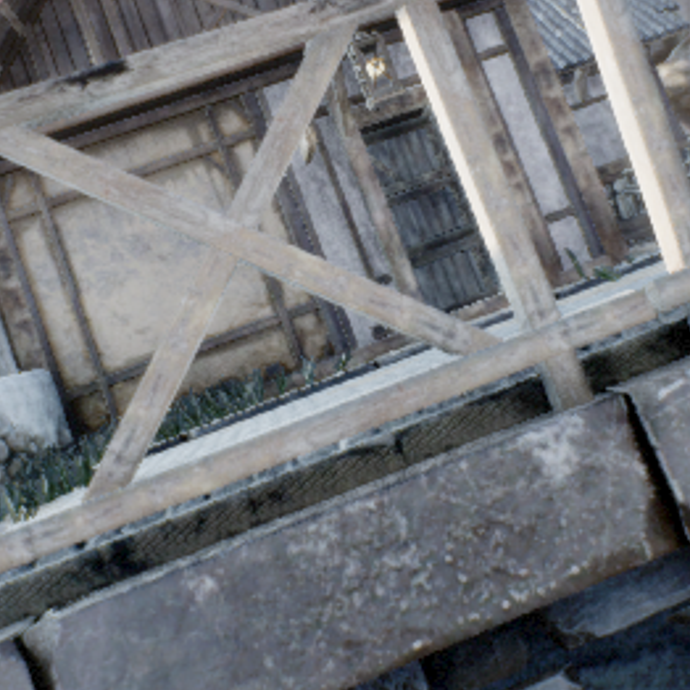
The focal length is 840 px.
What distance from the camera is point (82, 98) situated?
76.3 inches

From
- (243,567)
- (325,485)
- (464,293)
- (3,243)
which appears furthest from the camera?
(464,293)

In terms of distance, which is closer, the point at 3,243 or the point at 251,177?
the point at 251,177

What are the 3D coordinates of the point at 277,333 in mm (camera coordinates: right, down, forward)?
(-648, -151, 8029)

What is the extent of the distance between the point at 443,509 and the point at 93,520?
0.78 meters

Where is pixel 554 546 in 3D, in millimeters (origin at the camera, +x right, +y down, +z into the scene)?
(466, 438, 1970)

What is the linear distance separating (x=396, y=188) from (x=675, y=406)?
1042 cm

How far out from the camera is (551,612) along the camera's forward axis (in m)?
2.16

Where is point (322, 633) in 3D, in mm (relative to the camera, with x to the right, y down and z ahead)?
(-52, 613, 1920)

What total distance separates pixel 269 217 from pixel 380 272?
1195mm

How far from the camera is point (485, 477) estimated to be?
1957 millimetres

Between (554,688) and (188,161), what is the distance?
6.69m

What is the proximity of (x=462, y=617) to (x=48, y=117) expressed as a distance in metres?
1.49

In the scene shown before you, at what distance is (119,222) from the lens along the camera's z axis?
7.90 meters

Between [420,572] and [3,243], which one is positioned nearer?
[420,572]

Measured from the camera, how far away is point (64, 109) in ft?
6.35

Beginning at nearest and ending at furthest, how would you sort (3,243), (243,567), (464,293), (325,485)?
1. (243,567)
2. (325,485)
3. (3,243)
4. (464,293)

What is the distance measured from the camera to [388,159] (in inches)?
479

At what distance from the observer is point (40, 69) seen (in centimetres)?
755

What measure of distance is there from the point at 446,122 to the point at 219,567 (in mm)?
1172

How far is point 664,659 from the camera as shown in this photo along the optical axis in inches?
84.8

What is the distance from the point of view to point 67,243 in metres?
7.86

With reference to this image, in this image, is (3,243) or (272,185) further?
(3,243)
